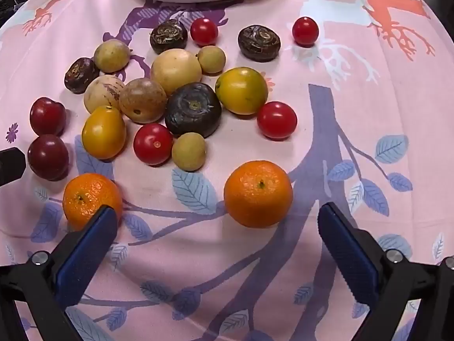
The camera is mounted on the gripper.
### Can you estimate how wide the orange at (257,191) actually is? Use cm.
~4.4 cm

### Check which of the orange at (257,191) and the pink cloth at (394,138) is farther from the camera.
the pink cloth

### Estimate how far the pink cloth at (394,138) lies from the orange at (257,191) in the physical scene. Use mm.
~150 mm

